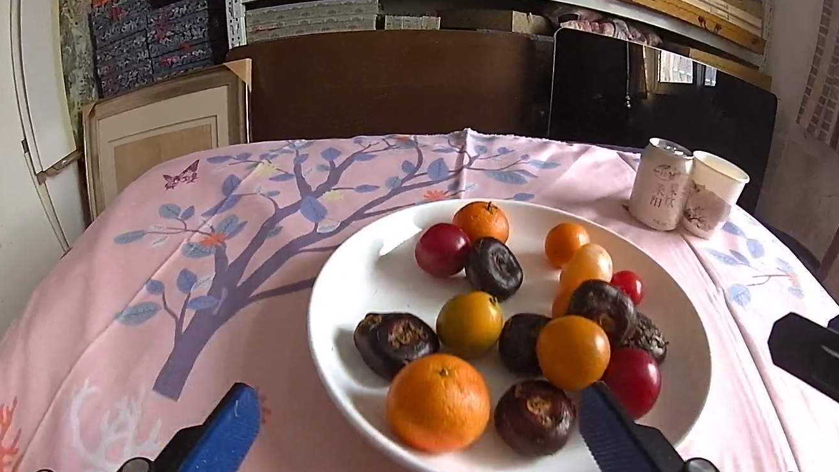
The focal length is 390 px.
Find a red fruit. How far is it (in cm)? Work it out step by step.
Position in the image: (442, 249)
Endpoints: (430, 274), (454, 226)
Apparent span = sqrt((454 - 430)**2 + (274 - 226)**2) = 54 px
True span ~ 3.8 cm
Depth = focal length * true span / apparent span = 390 * 3.8 / 54 = 27.4 cm
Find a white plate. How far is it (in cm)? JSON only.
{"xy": [372, 275], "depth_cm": 27.4}
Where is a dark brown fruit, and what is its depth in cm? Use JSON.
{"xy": [534, 415], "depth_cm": 17.0}
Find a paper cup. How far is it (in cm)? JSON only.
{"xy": [717, 182], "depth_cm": 31.5}
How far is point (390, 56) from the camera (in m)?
0.965
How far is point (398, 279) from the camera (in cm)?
28.1
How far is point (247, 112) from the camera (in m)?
0.966
